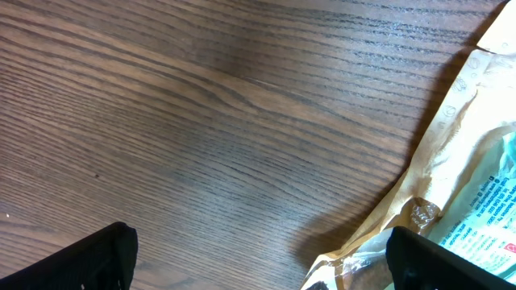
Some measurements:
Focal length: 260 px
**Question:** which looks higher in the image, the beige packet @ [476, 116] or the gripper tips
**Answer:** The beige packet @ [476, 116].

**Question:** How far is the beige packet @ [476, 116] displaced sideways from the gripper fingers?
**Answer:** Right 4.2 inches.

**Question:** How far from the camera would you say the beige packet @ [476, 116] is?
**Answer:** Around 5.0 inches.

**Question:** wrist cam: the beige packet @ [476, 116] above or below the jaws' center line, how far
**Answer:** Up 1.2 inches.

